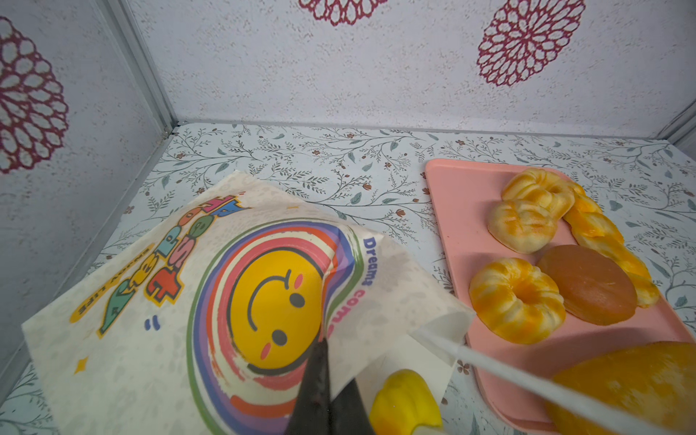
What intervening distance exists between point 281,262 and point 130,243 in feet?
1.111

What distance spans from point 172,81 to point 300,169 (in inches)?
13.30

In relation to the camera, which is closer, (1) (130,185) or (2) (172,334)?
(2) (172,334)

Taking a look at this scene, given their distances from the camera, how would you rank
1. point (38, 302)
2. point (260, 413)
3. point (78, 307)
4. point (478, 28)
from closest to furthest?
point (260, 413) → point (78, 307) → point (38, 302) → point (478, 28)

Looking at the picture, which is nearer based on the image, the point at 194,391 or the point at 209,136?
the point at 194,391

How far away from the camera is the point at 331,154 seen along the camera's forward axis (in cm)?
48.6

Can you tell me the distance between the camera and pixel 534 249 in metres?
0.345

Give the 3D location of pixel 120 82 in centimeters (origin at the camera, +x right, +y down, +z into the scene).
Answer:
(-38.4, -23.3, 45.5)

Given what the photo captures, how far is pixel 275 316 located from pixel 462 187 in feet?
1.415

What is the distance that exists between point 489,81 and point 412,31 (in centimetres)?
20.5

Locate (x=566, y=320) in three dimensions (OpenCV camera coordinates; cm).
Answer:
(29.8, 12.1, 30.3)

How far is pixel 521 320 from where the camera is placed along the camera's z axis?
0.262 m

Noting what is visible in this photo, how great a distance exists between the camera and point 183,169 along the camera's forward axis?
0.445 m

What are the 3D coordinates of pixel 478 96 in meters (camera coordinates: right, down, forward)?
(0.336, -0.247, 0.541)

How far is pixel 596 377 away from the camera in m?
0.220

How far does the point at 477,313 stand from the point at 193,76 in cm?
63.9

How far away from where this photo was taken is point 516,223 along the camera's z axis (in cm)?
34.5

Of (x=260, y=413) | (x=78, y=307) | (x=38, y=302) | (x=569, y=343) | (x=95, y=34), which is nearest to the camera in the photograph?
(x=260, y=413)

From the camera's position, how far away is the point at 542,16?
438 millimetres

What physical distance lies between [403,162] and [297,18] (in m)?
0.313

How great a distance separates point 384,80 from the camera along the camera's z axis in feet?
1.690

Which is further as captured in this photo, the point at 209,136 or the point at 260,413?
the point at 209,136

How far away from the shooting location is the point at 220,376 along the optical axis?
0.342ft
